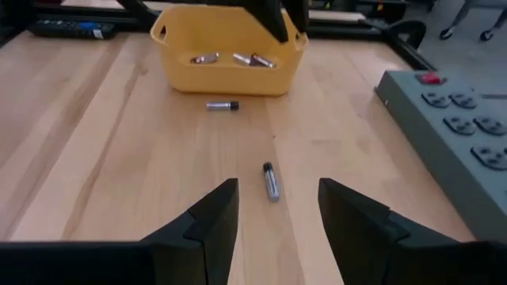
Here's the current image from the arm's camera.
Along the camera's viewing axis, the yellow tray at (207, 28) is 41.3 cm out.
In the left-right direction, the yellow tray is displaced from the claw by 8.9 cm left.
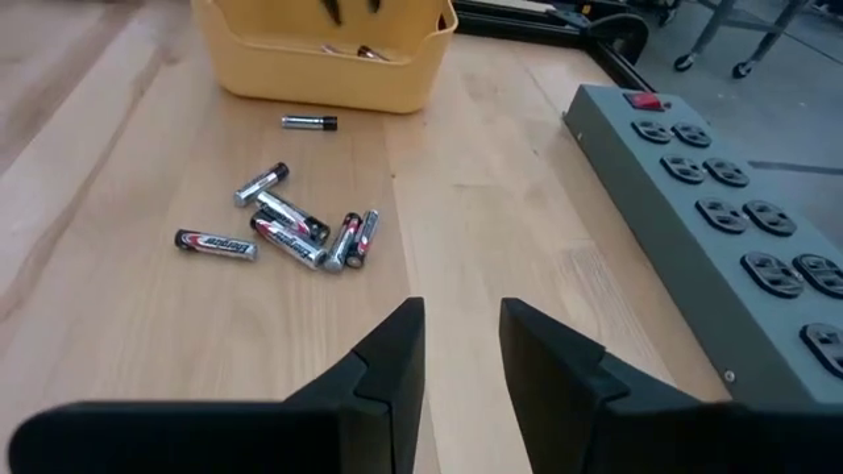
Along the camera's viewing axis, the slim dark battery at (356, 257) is 24.4 cm out.
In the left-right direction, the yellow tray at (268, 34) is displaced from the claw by 16.4 cm left.
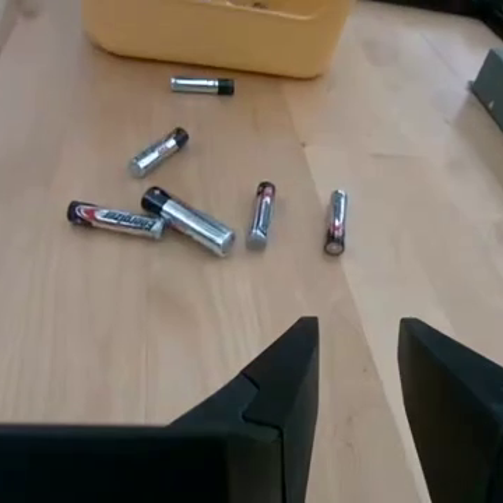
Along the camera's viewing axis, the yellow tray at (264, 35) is 31.3 cm out.
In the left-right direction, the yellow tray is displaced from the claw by 4.9 cm left.
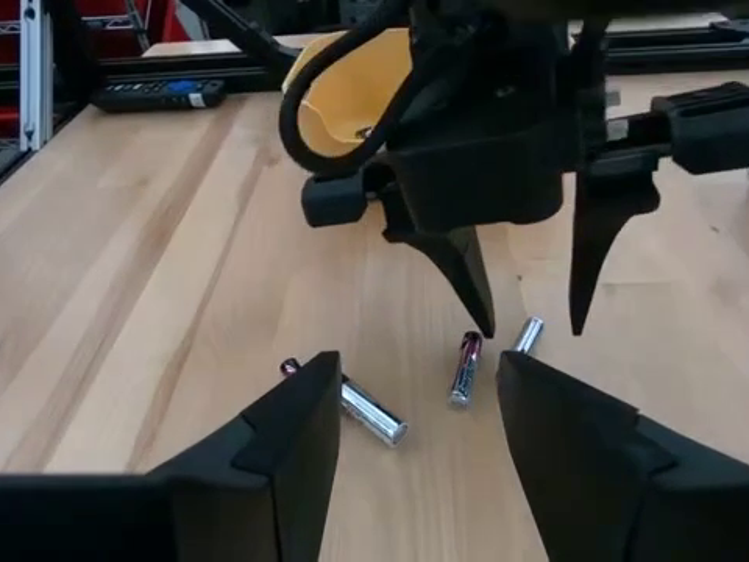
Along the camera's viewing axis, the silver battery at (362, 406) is 23.4 cm out.
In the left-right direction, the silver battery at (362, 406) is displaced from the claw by 1.6 cm left.
